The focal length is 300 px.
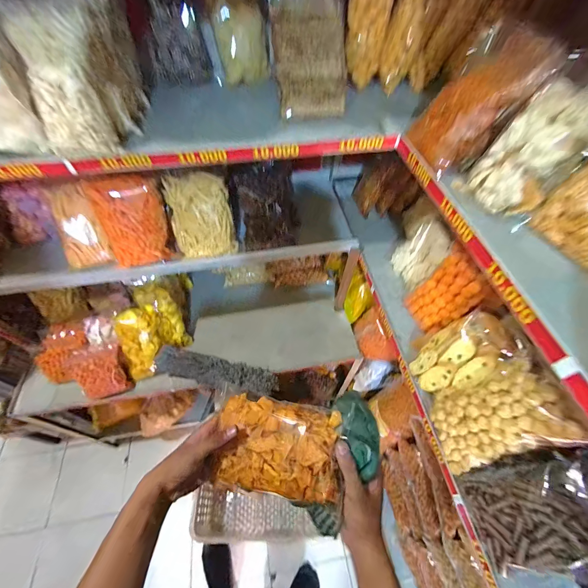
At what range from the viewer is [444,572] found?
760 millimetres

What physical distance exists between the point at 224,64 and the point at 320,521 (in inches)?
36.70

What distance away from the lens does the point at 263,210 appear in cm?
81.1

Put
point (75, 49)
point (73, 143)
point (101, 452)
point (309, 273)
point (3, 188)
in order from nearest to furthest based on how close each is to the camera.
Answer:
point (75, 49), point (73, 143), point (3, 188), point (309, 273), point (101, 452)

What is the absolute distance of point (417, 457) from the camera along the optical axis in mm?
887

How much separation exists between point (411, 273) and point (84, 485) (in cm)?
153.0

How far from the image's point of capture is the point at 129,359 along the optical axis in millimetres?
919

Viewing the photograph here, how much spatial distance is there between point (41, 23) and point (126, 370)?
0.803 m

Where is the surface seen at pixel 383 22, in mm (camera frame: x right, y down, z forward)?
(186, -565, 618)

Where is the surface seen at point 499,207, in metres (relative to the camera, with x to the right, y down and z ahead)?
(0.307, -0.129, 0.443)

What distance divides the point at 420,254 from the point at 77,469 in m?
1.580

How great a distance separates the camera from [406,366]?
0.679 metres

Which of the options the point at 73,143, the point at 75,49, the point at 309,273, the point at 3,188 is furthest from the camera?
the point at 309,273

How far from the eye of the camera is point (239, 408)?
0.431 m

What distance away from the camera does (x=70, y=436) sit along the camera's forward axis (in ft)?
4.387

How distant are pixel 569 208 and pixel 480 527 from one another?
1.662ft

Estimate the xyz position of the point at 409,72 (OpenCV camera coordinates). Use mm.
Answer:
(279, -533, 715)

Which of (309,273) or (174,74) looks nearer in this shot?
(174,74)

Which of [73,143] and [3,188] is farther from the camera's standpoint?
[3,188]

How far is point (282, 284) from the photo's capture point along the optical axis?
115.4 centimetres

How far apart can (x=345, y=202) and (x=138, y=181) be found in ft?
2.014

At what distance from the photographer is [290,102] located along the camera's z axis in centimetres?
62.0
